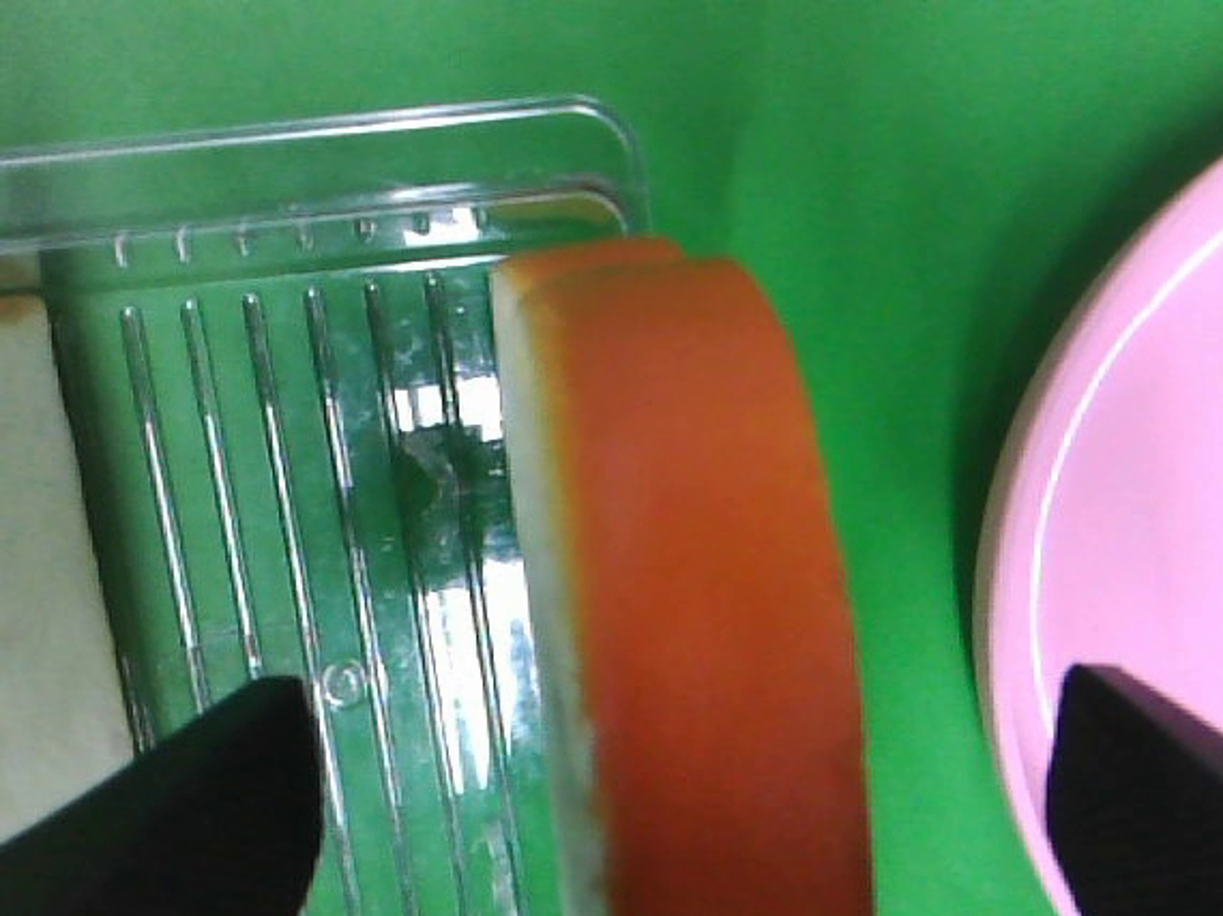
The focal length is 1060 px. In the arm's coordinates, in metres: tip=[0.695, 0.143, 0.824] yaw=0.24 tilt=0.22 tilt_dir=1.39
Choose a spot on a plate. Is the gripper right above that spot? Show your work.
Plate: pixel (1181, 526)
Where the gripper would land: (682, 746)
Error right in the picture ~ 0.109 m
Error up in the picture ~ 0.007 m
Picture right, in the arm's axes = (cos(yaw), sin(yaw)) = (cos(0.24), sin(0.24)) = (0.971, 0.238)
Picture up, in the arm's axes = (-sin(yaw), cos(yaw)) = (-0.238, 0.971)
Move = error right * picture right + error up * picture up = 0.109 * (0.971, 0.238) + 0.007 * (-0.238, 0.971) = (0.104, 0.033) m
Target = tip + move = (0.695, 0.143) + (0.104, 0.033) = (0.799, 0.176) m
Distance to move = sqrt(0.104**2 + 0.033**2) = 0.109 m
Lined up (within 0.02 m)? 0.109 >= 0.02, so no
